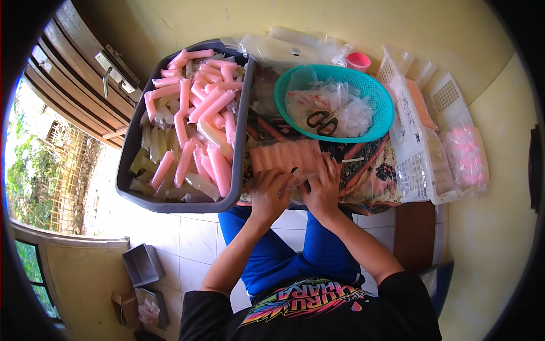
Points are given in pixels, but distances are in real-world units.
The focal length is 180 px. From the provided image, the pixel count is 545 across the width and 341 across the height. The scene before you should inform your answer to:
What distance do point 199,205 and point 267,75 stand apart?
43.4 cm

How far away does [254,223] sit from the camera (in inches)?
15.10

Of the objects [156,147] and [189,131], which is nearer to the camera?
[156,147]

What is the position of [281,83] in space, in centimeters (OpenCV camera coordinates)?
(1.5, -21.6, 40.8)

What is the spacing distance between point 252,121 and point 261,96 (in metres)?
0.081

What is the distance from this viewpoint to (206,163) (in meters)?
0.369

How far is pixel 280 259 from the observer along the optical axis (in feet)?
1.730

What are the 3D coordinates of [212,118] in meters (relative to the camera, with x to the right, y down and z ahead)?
(-0.156, -0.125, 0.407)

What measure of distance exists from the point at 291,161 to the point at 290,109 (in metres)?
0.138

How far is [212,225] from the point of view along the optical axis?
42.78 inches

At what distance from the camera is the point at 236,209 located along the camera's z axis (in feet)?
1.942

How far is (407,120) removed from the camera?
341 millimetres

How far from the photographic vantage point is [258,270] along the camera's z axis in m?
0.493

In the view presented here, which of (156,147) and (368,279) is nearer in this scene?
(156,147)

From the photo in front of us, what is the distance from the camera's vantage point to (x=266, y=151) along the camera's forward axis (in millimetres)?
445

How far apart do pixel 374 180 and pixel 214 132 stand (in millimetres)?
424

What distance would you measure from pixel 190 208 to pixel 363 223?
1115mm

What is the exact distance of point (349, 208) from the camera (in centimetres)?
50.4

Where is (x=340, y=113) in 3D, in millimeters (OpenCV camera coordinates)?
(176, -151, 440)

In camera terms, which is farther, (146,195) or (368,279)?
(368,279)

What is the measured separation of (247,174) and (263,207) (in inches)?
4.50
